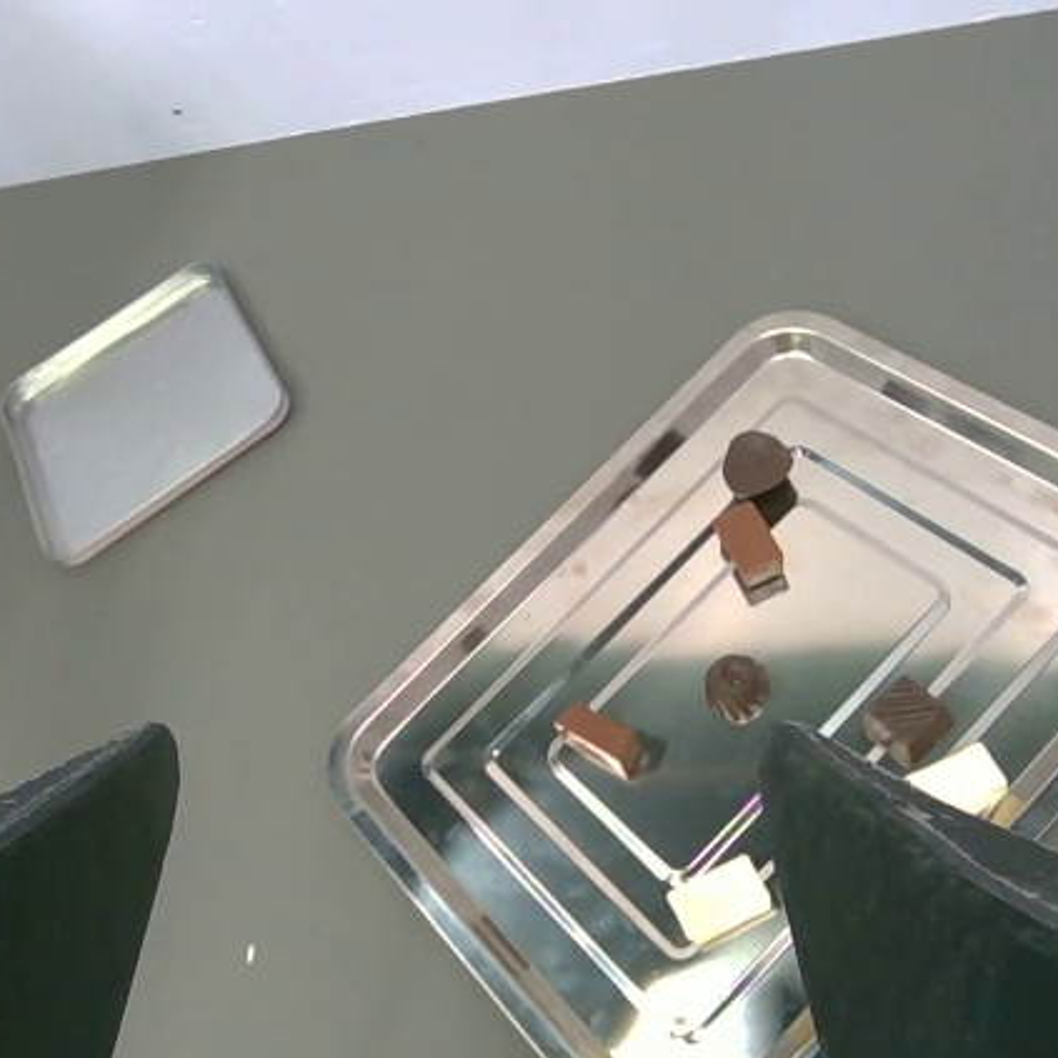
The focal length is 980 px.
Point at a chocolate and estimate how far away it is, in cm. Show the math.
Position in the image: (909, 719)
Opposite edges: (879, 695), (934, 746)
Apparent size = √((934 - 879)² + (746 - 695)²) = 75 px
True size ≈ 2.9 cm
Distance = focal length × true size / apparent size = 980 × 2.9 / 75 = 37.9 cm
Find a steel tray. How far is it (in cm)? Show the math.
Position in the image: (971, 551)
Opposite edges: (496, 996), (1026, 417)
Apparent size = √((1026 - 496)² + (996 - 417)²) = 785 px
True size ≈ 34.8 cm
Distance = focal length × true size / apparent size = 980 × 34.8 / 785 = 43.4 cm
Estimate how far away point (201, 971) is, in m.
0.464
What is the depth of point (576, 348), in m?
0.560
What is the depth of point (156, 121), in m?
0.772
